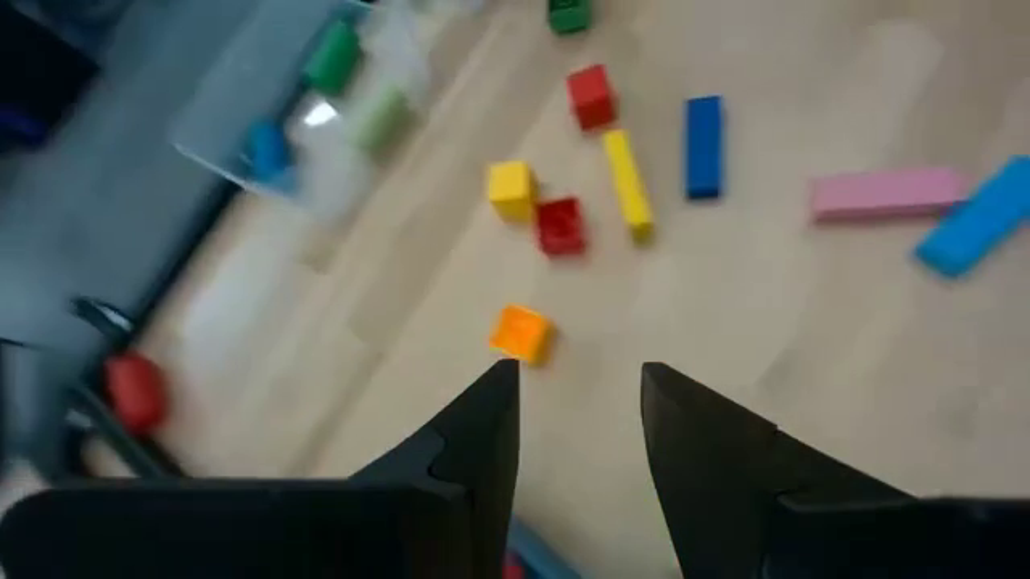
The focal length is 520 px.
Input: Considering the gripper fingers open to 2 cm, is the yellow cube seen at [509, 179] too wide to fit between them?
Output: Yes.
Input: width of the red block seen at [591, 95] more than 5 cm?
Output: No.
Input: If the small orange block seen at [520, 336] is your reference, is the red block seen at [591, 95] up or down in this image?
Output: Up.
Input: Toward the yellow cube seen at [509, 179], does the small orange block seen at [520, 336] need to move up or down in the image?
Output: Up.
